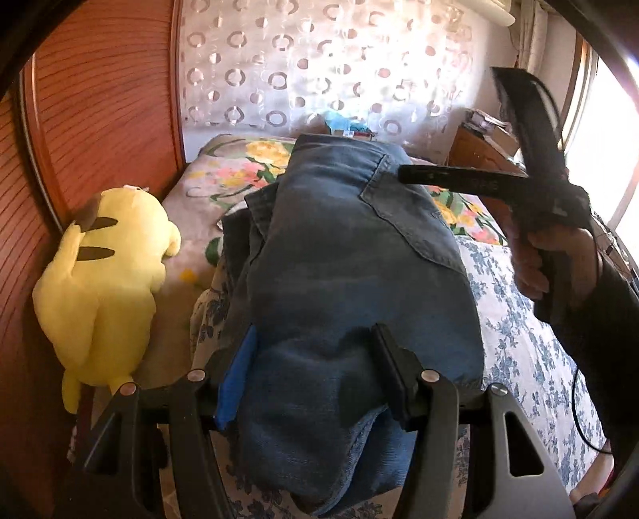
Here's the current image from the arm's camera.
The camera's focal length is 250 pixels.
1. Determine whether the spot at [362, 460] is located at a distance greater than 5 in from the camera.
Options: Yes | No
No
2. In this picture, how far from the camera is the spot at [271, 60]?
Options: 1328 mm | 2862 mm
1328 mm
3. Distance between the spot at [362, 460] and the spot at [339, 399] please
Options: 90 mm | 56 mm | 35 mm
35 mm
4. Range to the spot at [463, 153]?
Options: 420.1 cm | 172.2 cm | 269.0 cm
172.2 cm
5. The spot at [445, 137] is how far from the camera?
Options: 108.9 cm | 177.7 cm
177.7 cm
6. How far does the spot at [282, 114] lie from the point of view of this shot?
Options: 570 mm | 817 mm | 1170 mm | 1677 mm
1677 mm
